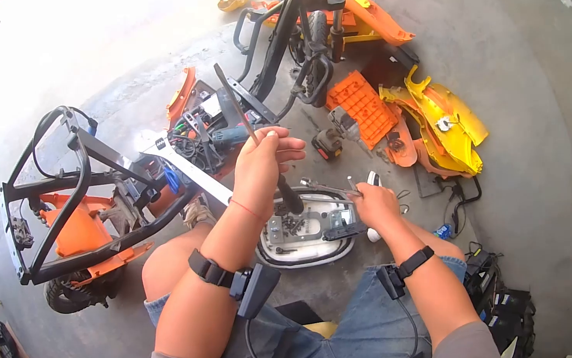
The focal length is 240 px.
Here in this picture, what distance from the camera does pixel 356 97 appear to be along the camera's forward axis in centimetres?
104.8

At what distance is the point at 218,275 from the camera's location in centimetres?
25.4

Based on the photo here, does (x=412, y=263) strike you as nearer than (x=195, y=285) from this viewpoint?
No

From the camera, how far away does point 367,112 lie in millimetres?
1043

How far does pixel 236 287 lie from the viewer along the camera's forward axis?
0.253 metres

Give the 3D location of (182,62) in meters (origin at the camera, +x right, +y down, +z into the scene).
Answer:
(-0.468, -0.507, 0.888)

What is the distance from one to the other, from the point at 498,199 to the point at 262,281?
1.286 m

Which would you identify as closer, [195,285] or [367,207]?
[195,285]

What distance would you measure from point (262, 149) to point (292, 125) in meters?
0.668

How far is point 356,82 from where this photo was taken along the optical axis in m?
1.058

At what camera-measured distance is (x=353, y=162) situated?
986mm

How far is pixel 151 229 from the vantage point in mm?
524

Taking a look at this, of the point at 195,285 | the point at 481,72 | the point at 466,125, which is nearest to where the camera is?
the point at 195,285

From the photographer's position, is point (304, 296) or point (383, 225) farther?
point (304, 296)

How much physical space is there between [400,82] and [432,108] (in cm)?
20.9

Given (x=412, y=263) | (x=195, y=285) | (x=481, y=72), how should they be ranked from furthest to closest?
(x=481, y=72) → (x=412, y=263) → (x=195, y=285)

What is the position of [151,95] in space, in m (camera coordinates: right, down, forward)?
(-0.567, -0.341, 0.837)

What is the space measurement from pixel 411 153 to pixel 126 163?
1116 millimetres

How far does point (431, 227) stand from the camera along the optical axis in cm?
103.7

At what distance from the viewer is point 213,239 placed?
269 mm

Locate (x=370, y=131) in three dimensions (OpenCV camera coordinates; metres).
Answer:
(0.384, -0.218, 1.028)

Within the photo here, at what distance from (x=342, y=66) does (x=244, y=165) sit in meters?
1.013

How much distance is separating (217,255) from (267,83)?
0.565 m
